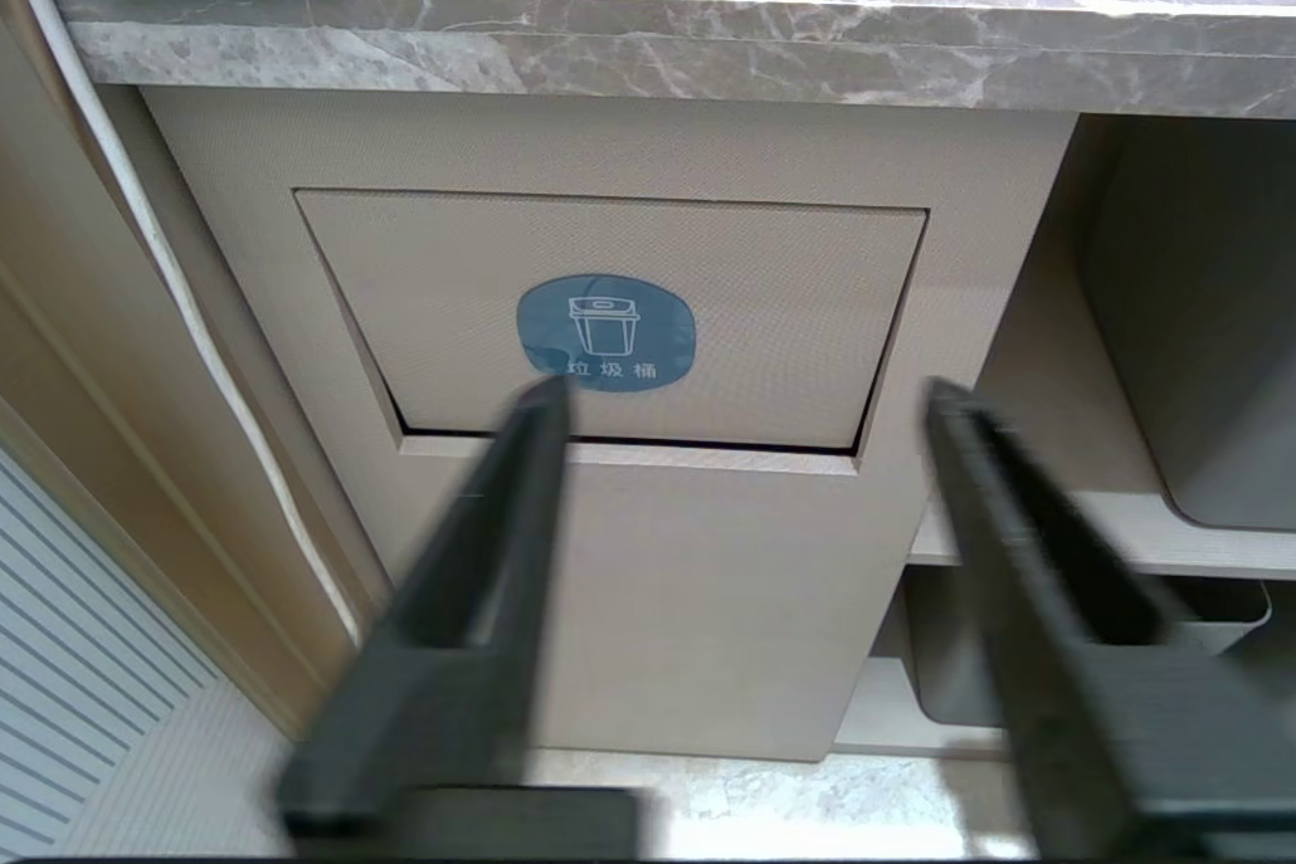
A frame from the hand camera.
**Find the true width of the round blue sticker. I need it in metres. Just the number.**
0.098

